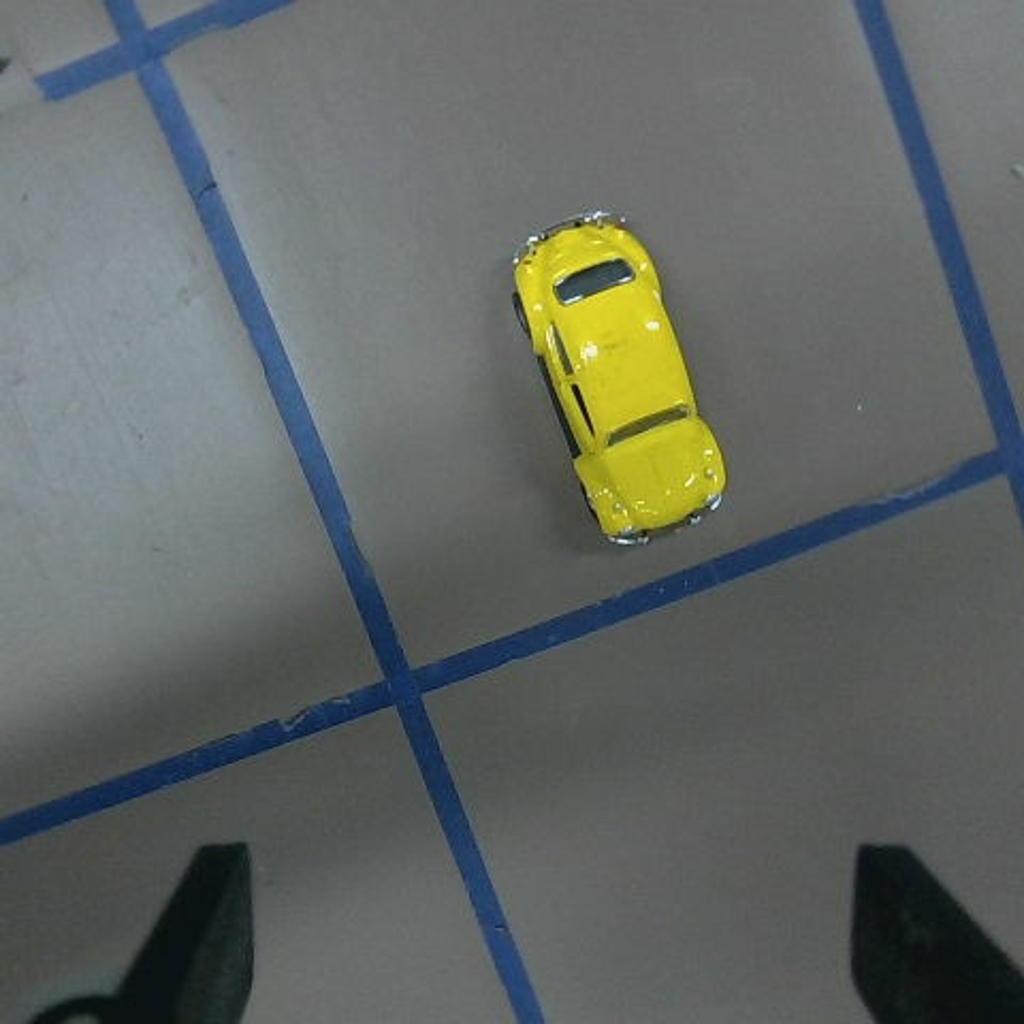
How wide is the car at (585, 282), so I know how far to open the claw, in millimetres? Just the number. 45
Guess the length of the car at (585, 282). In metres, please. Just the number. 0.112
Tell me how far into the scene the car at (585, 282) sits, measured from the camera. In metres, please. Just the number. 0.322
